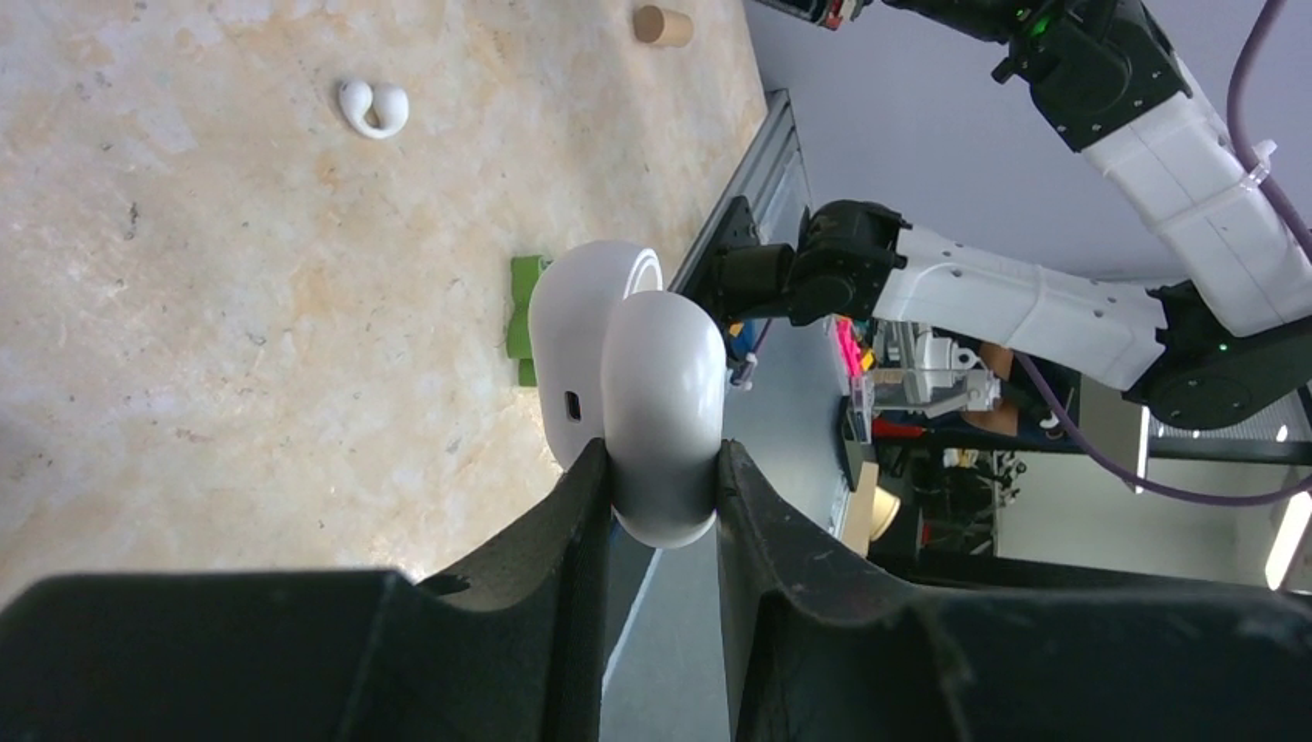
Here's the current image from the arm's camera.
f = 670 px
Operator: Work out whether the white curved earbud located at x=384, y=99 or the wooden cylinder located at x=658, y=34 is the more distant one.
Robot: That's the wooden cylinder.
